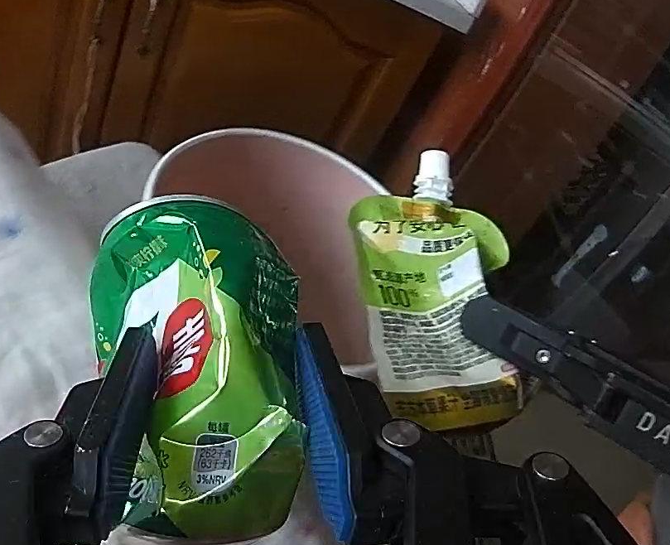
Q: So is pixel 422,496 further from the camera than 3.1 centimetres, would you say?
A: yes
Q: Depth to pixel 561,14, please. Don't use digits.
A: fifty-seven centimetres
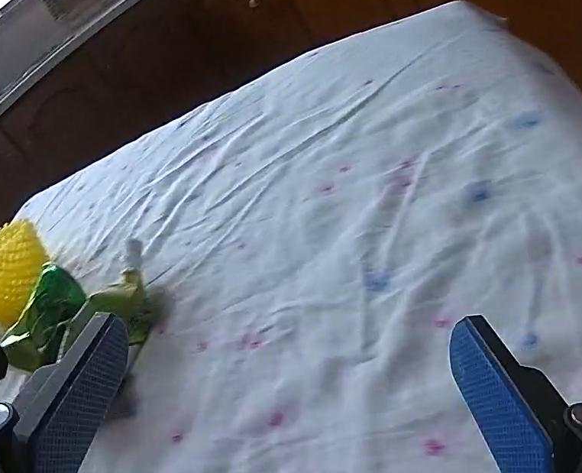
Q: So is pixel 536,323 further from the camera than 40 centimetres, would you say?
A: no
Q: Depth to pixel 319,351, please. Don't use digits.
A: twenty-two centimetres
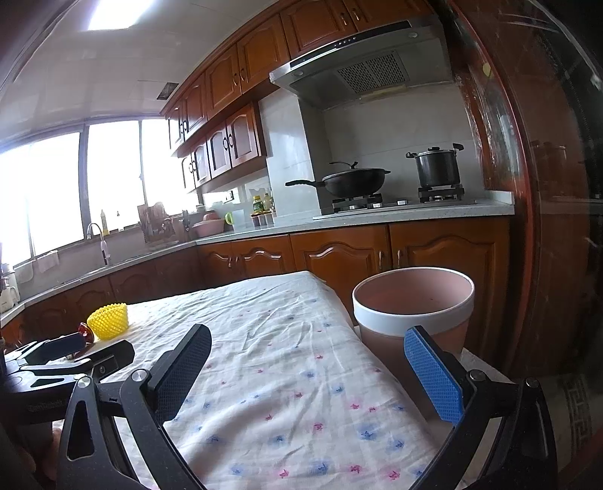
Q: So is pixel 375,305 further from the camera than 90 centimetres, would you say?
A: no
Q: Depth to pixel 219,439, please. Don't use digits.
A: fourteen centimetres
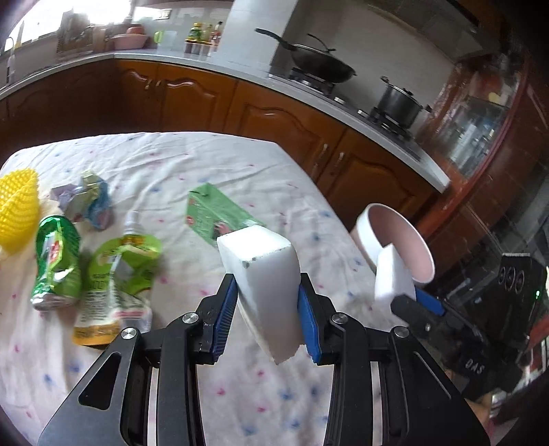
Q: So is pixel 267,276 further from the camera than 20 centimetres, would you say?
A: no
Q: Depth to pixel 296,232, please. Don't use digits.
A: twenty-nine centimetres
